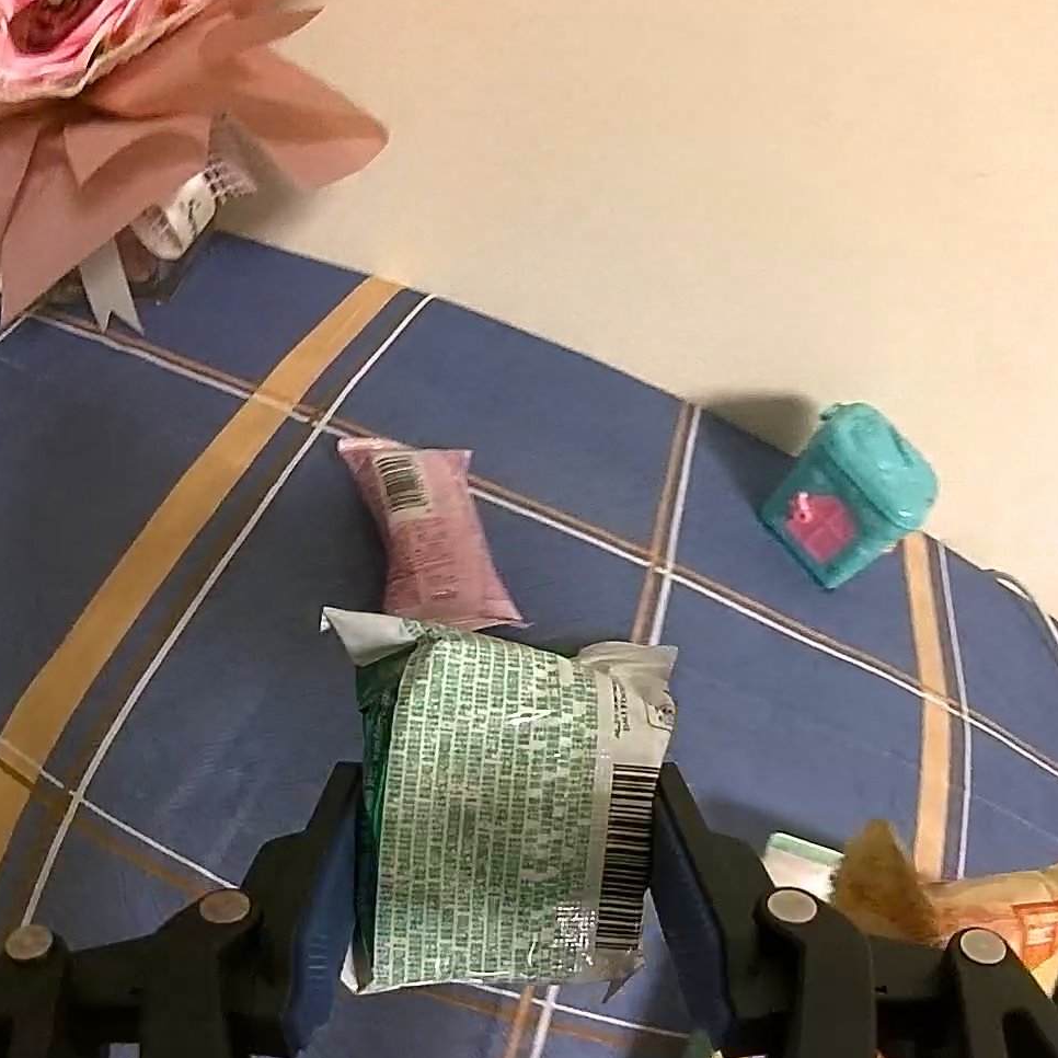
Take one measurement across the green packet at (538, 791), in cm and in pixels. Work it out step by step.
Real span ~ 4.9 cm
Edges: (362, 799), (654, 786)
Span in pixels = sqrt((654 - 362)**2 + (799 - 786)**2) = 292 px
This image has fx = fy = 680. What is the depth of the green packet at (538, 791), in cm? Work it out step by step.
Depth = focal length * real span / span in pixels = 680 * 4.9 / 292 = 11.4 cm
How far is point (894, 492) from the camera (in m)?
0.328
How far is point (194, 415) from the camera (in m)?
0.325
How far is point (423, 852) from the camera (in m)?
0.102
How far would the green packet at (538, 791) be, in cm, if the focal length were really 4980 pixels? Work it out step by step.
Depth = focal length * real span / span in pixels = 4980 * 4.9 / 292 = 83.6 cm
